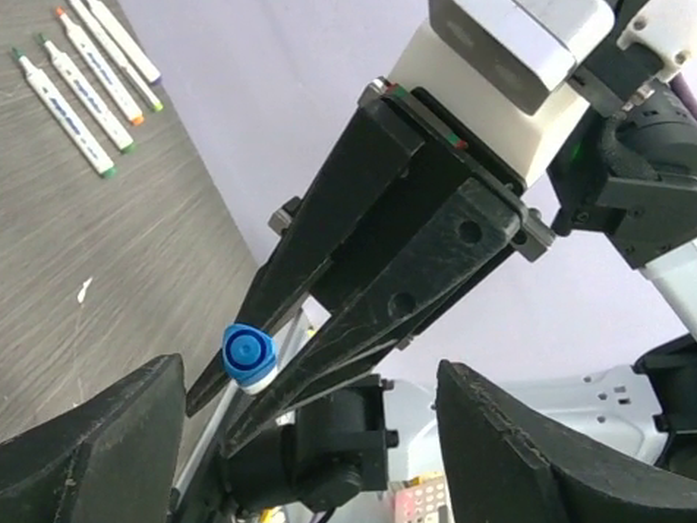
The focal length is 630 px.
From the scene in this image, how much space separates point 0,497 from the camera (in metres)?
0.06

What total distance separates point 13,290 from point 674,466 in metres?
0.44

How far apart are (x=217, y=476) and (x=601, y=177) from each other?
36.3cm

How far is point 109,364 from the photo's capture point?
0.43 metres

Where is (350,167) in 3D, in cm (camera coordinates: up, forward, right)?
(2.9, 20.3, 0.0)

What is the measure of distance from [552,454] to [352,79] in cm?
62.1

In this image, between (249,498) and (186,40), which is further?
(186,40)

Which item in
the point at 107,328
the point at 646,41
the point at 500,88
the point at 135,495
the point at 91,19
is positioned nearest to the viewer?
the point at 135,495

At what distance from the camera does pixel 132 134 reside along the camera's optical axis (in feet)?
1.88

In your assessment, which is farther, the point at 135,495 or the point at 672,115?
the point at 672,115

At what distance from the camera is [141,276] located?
0.51 m

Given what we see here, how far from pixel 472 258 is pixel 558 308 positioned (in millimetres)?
594

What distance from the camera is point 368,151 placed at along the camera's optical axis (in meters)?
0.20

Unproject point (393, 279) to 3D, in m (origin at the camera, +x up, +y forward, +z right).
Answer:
(-0.006, 0.205, 0.014)

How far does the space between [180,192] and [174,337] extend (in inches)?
6.48

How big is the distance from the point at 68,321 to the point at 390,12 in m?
0.43

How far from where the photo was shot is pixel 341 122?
2.256ft

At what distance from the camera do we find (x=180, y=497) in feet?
1.48

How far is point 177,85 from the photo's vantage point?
2.242 feet

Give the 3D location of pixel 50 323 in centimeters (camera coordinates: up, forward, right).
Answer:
(-3.9, 39.6, -19.2)

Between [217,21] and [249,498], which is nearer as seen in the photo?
[249,498]

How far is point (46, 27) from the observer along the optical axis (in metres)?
0.51

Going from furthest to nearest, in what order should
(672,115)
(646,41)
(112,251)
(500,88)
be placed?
(112,251), (672,115), (500,88), (646,41)
